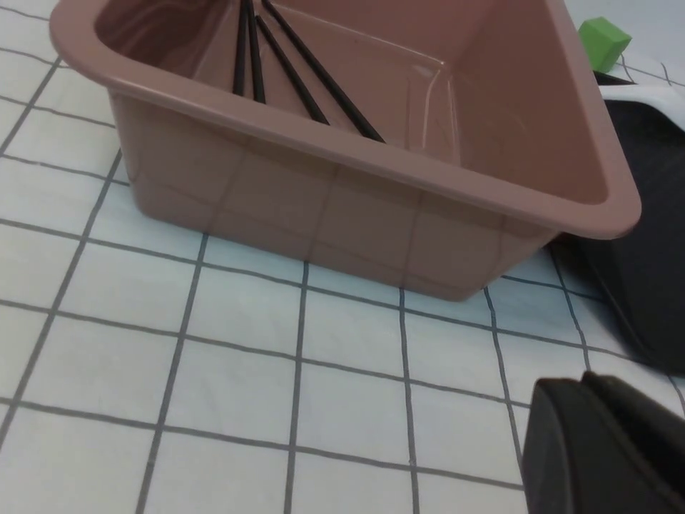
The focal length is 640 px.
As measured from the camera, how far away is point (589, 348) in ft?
1.057

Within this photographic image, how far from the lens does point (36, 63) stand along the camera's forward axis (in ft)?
1.111

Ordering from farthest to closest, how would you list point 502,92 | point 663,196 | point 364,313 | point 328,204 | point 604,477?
point 663,196 → point 502,92 → point 364,313 → point 328,204 → point 604,477

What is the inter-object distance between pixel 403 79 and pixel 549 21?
113mm

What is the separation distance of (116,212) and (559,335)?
219 mm

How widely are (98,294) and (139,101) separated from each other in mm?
79

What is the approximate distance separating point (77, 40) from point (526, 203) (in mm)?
162

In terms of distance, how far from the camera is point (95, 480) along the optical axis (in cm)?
20.3

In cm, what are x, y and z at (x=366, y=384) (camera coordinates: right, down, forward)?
(1.0, 5.2, 26.3)

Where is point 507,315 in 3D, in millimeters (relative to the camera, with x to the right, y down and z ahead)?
(81, 29, 319)

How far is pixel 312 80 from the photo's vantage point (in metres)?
0.413

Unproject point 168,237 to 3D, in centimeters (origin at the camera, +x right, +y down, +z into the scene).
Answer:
(-7.7, -0.9, 28.3)

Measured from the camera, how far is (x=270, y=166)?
9.49 inches

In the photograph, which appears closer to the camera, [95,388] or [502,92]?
[95,388]

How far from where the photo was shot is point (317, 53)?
1.443ft

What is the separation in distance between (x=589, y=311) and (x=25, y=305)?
0.879ft

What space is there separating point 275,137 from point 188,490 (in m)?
0.120

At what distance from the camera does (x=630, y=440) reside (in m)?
0.095

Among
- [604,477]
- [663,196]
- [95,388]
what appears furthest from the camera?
[663,196]

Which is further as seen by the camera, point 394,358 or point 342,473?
point 394,358

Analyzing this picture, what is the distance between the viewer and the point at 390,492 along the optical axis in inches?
9.18

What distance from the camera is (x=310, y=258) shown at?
0.962 ft

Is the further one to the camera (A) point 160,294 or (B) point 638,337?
(B) point 638,337
